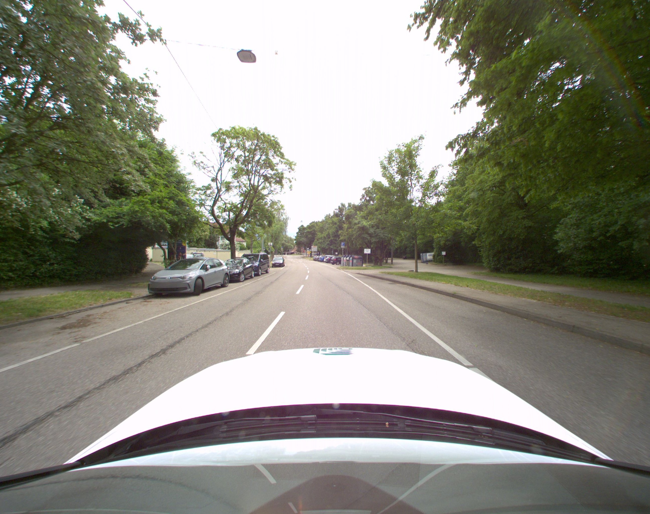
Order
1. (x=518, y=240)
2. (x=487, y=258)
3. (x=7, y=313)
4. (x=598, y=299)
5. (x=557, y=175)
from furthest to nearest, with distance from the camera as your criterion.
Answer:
1. (x=487, y=258)
2. (x=518, y=240)
3. (x=598, y=299)
4. (x=557, y=175)
5. (x=7, y=313)

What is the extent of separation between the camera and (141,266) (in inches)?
620

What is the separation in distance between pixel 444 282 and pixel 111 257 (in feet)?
58.7

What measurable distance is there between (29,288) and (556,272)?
93.4 feet

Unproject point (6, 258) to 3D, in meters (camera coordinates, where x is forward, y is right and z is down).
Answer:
(9.00, -11.97, 0.10)

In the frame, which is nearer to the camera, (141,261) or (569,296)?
(569,296)

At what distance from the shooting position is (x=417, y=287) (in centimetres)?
1141

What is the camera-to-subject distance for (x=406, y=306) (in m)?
7.35

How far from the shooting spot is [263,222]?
22006 millimetres

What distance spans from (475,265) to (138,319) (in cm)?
4016

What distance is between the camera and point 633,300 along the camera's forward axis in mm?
8345

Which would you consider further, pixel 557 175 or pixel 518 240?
pixel 518 240

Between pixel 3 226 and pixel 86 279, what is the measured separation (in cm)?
443

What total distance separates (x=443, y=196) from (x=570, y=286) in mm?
7985

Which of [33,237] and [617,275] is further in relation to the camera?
[617,275]

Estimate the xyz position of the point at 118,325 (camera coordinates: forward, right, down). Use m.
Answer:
(5.65, -4.91, 1.59)

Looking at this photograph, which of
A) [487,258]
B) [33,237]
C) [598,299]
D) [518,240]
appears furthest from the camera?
[487,258]

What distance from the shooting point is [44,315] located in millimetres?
6242

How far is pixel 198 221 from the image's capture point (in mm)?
15059

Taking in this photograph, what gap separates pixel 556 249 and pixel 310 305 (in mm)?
18268

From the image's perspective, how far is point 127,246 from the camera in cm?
1483

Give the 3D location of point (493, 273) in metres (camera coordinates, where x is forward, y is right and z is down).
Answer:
(19.14, 12.89, 1.41)

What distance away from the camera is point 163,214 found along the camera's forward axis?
1252cm
